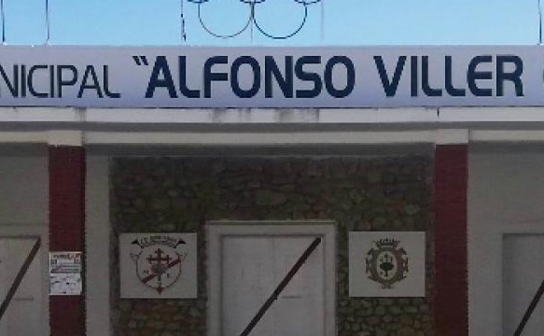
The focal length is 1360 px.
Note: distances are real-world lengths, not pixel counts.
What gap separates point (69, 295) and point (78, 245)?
70 centimetres

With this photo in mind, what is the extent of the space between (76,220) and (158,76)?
7.45 feet

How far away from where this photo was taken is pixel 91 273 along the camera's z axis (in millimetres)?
21509

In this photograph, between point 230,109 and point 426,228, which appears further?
point 426,228

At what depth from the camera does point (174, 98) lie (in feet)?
59.9

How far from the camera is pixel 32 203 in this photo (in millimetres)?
21619

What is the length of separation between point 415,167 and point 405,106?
3.60m

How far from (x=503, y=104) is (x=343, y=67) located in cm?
219

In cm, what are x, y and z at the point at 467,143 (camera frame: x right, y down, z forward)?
(268, -34, 1858)

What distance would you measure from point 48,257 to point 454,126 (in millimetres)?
5920

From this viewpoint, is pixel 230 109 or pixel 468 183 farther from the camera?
pixel 468 183

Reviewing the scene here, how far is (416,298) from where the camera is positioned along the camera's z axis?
850 inches

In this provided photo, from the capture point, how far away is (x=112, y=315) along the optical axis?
2148cm

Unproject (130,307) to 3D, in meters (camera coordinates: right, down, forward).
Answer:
(-2.25, 2.21, 21.51)

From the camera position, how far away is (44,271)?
21.7 metres

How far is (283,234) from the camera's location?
21.7 m

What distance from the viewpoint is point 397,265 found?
2157 cm

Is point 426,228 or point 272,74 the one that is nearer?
point 272,74

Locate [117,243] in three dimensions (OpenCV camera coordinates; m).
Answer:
(-2.46, 1.19, 21.54)

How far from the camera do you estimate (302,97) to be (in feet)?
59.9

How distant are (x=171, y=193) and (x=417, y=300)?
426cm
